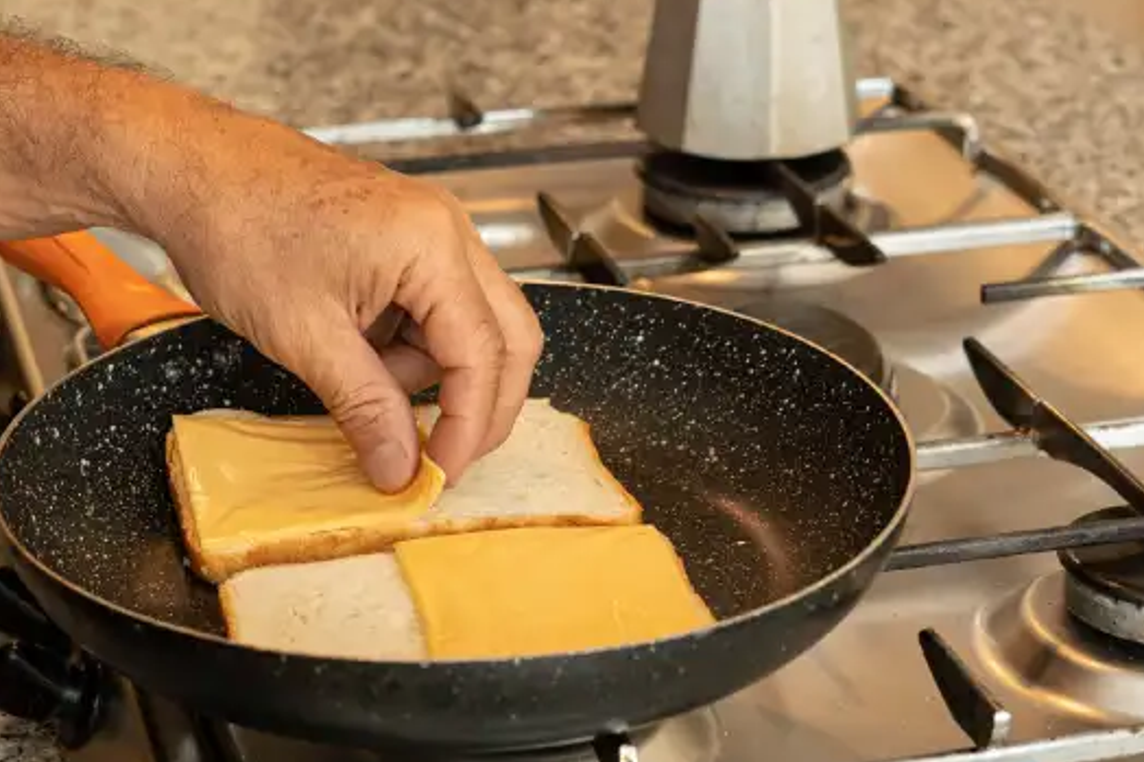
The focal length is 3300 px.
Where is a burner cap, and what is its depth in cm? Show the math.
Position in the image: (734, 191)
Endpoints: (642, 195), (845, 186)
Apparent size = √((845 − 642)² + (195 − 186)²) = 203 px
True size ≈ 8.0 cm
Distance from the camera = focal length × true size ÷ apparent size = 3300 × 8.0 ÷ 203 = 130.0 cm
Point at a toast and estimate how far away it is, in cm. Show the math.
Position in the image: (470, 597)
Endpoints: (225, 614), (688, 584)
Apparent size = √((688 − 225)² + (614 − 584)²) = 464 px
True size ≈ 13.5 cm
Distance from the camera = focal length × true size ÷ apparent size = 3300 × 13.5 ÷ 464 = 96.0 cm
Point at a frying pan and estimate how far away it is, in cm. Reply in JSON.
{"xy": [653, 415], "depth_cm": 111.1}
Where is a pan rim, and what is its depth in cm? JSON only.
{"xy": [459, 664], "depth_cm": 84.8}
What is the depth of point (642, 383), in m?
1.118
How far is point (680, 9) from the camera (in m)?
1.276
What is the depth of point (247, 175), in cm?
100.4
